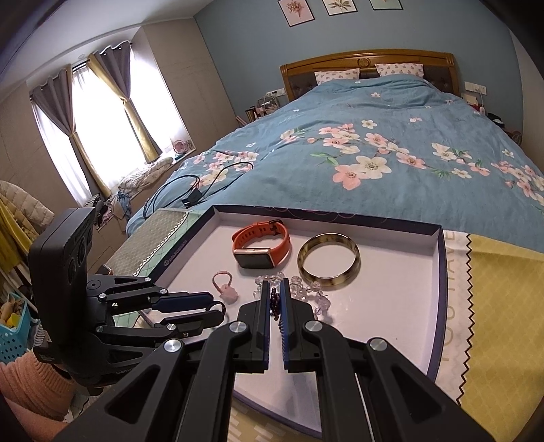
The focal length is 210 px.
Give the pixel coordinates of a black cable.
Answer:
[195, 195]

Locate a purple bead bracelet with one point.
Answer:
(275, 302)

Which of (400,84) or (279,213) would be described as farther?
(400,84)

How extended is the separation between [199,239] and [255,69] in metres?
2.58

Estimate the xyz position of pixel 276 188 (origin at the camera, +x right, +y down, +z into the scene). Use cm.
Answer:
(0.8, -10.7, 46.7)

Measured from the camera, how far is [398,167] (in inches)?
15.85

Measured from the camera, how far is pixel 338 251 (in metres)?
0.21

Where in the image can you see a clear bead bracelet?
(320, 299)

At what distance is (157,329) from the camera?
130 millimetres

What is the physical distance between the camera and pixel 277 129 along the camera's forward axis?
3.033 feet

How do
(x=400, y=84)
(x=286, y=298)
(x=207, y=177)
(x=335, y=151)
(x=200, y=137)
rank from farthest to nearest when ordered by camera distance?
(x=200, y=137), (x=400, y=84), (x=207, y=177), (x=335, y=151), (x=286, y=298)

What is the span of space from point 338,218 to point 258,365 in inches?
6.82

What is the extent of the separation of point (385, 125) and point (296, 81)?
1658 mm

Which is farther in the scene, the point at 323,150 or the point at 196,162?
the point at 196,162

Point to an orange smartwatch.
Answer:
(262, 244)

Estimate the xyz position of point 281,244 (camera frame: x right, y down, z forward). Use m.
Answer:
(0.009, 0.010, 0.213)

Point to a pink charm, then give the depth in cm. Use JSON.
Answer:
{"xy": [226, 288], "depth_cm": 20.4}

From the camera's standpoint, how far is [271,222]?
24.6 cm

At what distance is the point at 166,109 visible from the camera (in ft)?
6.33

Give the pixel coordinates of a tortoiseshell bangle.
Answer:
[329, 261]

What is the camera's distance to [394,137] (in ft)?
1.84

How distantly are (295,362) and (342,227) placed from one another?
0.17 m

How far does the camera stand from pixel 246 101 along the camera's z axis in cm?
232.6
